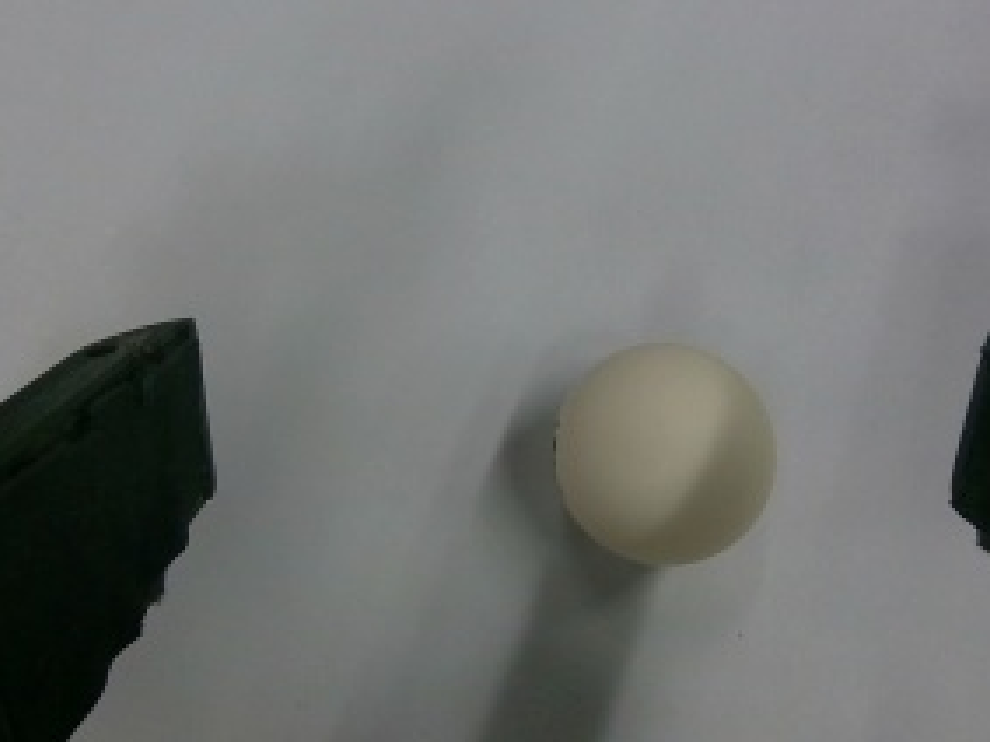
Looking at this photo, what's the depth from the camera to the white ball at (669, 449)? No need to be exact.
0.12 m from the camera.

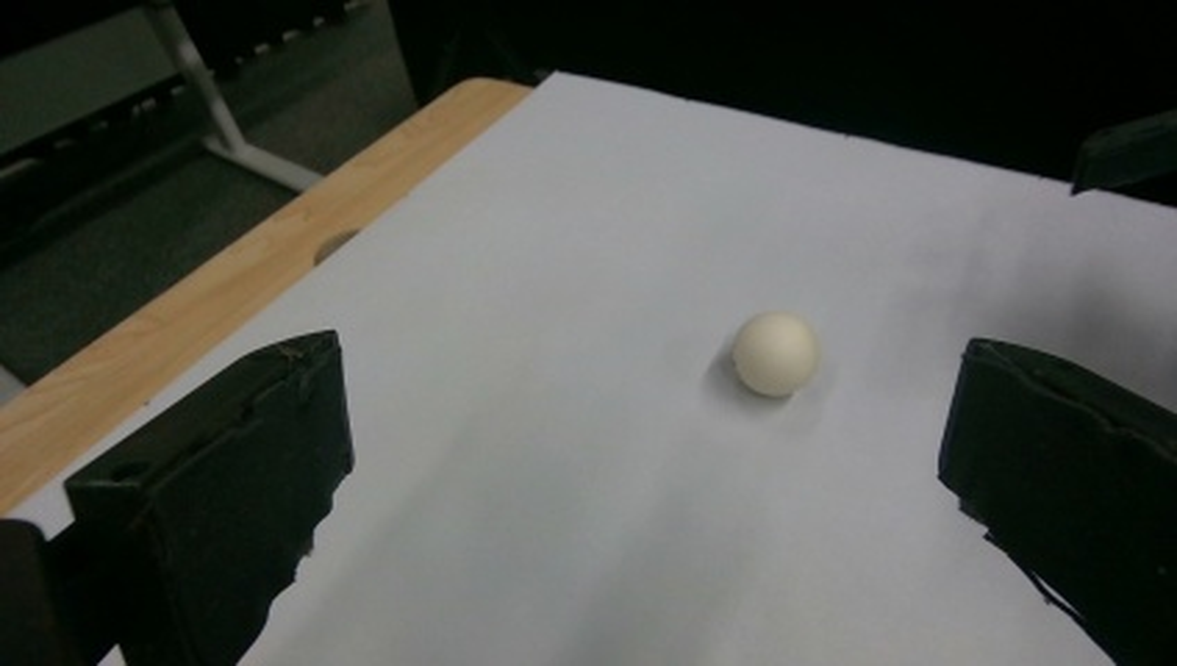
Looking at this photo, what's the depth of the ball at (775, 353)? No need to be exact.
0.27 m from the camera.

